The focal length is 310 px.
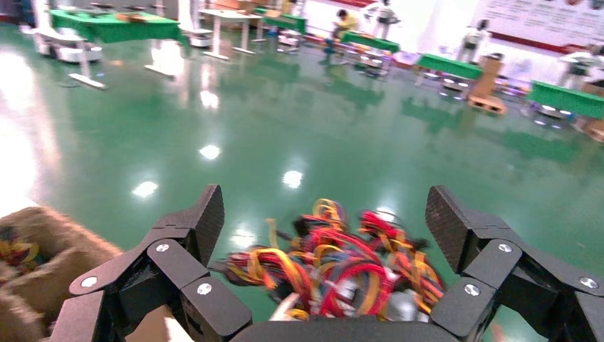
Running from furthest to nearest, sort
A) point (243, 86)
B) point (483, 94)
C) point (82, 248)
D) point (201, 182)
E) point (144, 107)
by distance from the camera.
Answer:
point (483, 94), point (243, 86), point (144, 107), point (201, 182), point (82, 248)

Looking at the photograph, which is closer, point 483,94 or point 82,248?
point 82,248

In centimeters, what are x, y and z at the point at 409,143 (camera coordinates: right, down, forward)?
(106.1, -31.4, 313.7)

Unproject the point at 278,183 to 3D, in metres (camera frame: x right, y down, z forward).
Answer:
(-0.179, 0.061, 2.148)

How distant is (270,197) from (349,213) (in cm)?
52.3

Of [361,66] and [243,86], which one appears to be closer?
[243,86]

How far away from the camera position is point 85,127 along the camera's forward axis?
234.5 cm

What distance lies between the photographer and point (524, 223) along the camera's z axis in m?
2.297

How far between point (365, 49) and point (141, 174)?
5205 millimetres

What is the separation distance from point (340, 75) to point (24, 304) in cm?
498.8

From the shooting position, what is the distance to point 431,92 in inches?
204.81

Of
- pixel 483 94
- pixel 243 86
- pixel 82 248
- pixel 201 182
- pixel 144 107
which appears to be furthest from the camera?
pixel 483 94

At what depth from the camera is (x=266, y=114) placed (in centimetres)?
308.8

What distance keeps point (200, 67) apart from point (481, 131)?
11.953ft

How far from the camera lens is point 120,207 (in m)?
1.723

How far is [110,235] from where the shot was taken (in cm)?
155.6

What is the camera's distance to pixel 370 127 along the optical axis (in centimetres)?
331.6

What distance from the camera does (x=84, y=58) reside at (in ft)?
9.856

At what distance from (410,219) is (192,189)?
1437 millimetres

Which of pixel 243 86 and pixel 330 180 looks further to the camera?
pixel 243 86

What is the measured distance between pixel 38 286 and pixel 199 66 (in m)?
4.013

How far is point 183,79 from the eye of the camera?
350.2 centimetres

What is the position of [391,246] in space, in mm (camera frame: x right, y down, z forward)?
(109, 90, 386)
